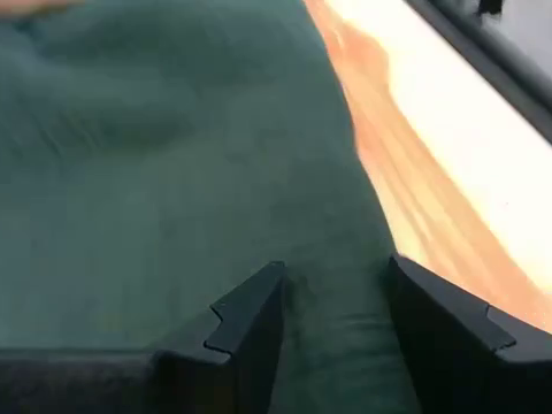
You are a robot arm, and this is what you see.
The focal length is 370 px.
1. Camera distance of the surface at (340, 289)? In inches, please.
About 4 inches.
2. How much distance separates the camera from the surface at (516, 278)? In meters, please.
About 0.10 meters.
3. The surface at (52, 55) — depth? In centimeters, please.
About 18 centimeters.
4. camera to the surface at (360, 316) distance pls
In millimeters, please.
About 102 millimeters.
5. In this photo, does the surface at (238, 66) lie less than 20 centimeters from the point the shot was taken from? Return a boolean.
True
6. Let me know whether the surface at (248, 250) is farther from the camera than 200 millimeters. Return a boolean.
False
